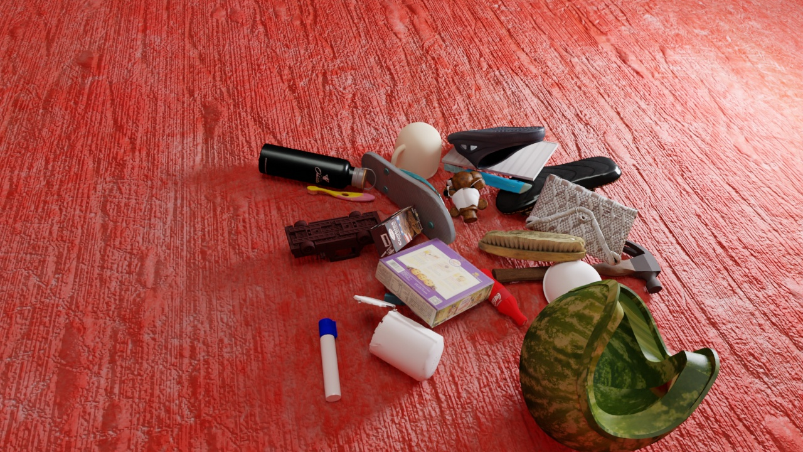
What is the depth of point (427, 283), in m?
0.955
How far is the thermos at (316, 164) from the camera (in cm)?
115.2
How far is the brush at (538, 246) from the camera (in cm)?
105.5
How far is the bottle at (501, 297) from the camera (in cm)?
99.9
